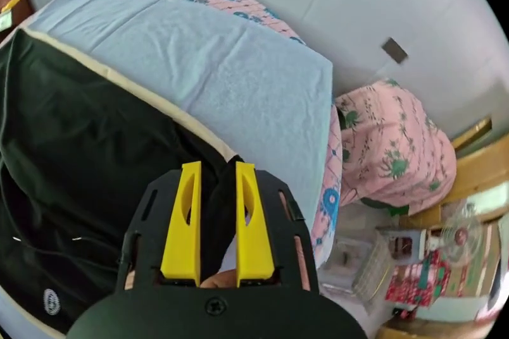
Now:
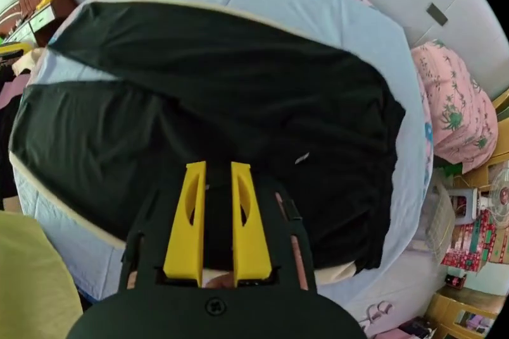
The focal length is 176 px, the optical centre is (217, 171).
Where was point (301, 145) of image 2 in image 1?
[72, 226]
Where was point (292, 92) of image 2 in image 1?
[84, 161]
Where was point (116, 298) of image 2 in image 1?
on the gripper
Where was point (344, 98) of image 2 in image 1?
[145, 170]
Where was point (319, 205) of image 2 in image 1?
[88, 293]
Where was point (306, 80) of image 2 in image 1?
[105, 145]
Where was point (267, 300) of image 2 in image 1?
on the gripper
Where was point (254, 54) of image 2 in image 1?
[73, 111]
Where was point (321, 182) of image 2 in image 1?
[89, 271]
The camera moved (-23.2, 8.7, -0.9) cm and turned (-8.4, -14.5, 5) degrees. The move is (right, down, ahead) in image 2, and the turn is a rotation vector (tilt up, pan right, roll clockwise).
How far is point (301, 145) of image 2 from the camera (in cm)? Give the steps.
In image 1: (72, 226)
Lens distortion: too large to triangulate
Depth ≈ 21.9 cm
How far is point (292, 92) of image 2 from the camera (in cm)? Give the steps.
In image 1: (84, 161)
Lens distortion: too large to triangulate
Depth ≈ 23.3 cm
